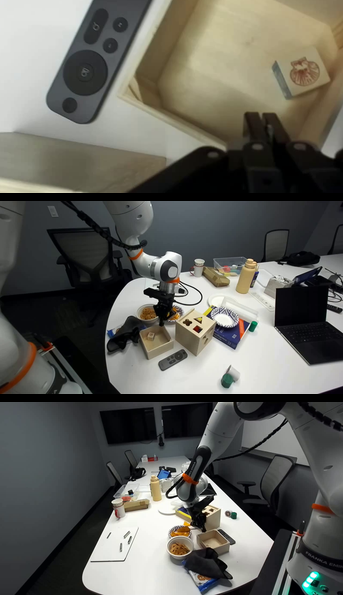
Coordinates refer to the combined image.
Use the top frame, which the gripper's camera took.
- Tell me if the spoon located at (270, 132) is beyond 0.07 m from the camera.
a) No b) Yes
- b
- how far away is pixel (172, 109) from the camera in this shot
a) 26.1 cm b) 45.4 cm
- a
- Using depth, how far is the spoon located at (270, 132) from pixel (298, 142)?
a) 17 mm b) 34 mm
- a
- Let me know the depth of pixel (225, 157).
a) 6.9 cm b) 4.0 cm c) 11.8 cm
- c
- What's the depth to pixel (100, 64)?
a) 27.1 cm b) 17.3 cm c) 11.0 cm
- a
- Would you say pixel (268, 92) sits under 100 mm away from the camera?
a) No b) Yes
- a
